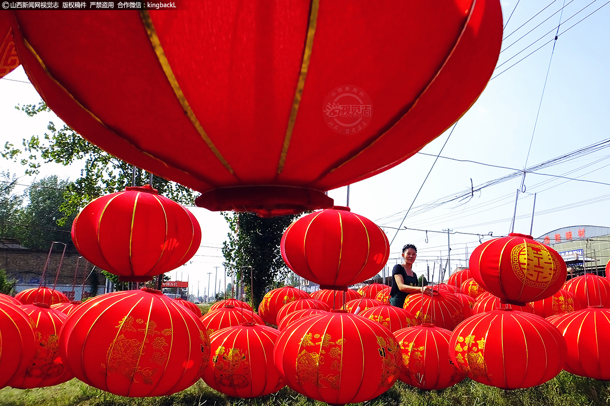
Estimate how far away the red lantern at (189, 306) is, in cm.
465.6
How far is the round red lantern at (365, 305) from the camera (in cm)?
412.5
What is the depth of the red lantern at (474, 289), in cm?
568.8
